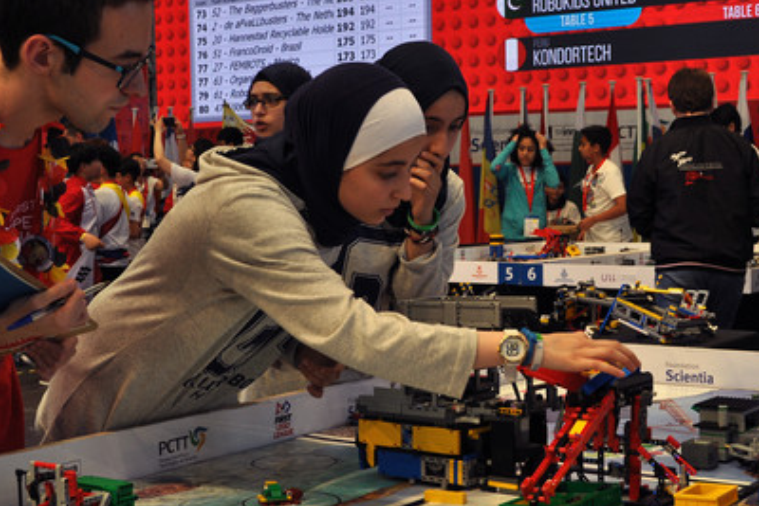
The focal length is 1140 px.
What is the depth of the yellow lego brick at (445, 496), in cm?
162.5
